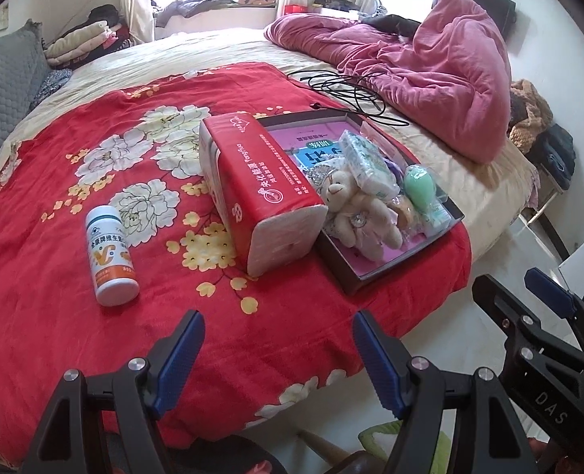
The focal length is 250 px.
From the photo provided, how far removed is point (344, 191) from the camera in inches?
9.44

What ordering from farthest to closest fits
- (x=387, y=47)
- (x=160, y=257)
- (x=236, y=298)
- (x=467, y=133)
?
(x=387, y=47) → (x=467, y=133) → (x=160, y=257) → (x=236, y=298)

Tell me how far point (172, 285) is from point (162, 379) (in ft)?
0.589

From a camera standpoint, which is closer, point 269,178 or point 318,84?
point 269,178

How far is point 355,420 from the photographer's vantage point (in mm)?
546

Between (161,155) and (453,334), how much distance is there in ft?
3.406

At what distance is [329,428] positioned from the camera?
52.8 cm

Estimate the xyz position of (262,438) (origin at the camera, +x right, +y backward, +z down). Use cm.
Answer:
(-7.1, -49.2, 53.3)

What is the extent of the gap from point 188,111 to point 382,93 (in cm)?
51.4

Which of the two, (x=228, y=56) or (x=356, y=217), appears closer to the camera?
(x=356, y=217)

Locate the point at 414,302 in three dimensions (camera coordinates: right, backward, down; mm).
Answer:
(153, -274, 79)

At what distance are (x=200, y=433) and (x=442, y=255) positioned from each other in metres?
0.365

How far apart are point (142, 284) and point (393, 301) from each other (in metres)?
0.279

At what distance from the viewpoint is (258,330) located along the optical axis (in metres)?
0.208

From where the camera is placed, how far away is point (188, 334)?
0.320ft

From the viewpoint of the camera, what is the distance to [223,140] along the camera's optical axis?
0.243 metres

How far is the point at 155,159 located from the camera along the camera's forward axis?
1.109 feet

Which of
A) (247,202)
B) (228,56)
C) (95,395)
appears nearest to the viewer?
(95,395)

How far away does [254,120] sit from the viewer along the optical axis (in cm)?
28.1

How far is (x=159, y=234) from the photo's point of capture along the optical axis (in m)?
0.259

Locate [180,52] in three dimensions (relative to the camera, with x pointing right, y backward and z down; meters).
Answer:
(-0.496, -0.821, -0.865)

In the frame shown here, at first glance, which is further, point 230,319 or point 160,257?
point 160,257

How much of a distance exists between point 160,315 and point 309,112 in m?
0.405
